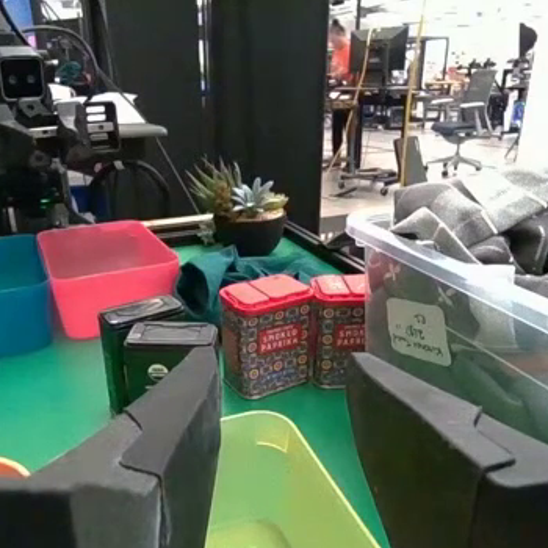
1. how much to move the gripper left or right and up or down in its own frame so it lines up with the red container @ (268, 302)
Right by 1.1 centimetres / down by 9.1 centimetres.
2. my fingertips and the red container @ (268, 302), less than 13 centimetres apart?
No.
